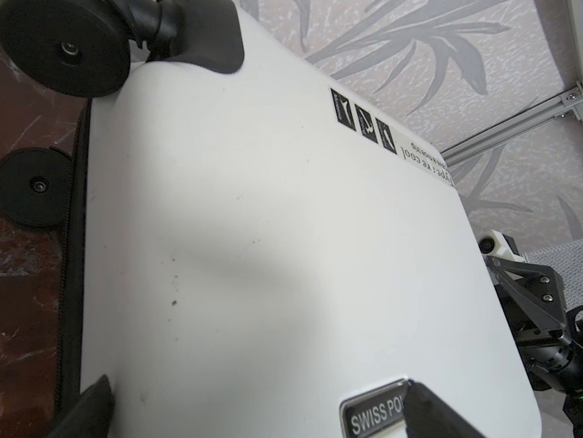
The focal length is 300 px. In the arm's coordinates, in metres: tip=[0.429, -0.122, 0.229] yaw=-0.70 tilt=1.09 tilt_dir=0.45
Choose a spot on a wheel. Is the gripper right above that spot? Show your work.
Wheel: at (61, 34)
Spot straight below the gripper: (248, 402)
Error right in the image ≈ -0.081 m
Error up in the image ≈ 0.128 m
Image right, in the arm's axes = (cos(yaw), sin(yaw)) = (cos(-0.70), sin(-0.70)) = (0.765, -0.644)
Image up, in the arm's axes = (-sin(yaw), cos(yaw)) = (0.644, 0.765)
Move = error right × image right + error up × image up = -0.081 × (0.765, -0.644) + 0.128 × (0.644, 0.765) = (0.020, 0.150) m
New position = tip + move = (0.429, -0.122) + (0.020, 0.150) = (0.449, 0.028) m
Length of the move = √(0.020² + 0.150²) = 0.151 m
Lined up (within 0.02 m)? 0.151 ≥ 0.02, so no
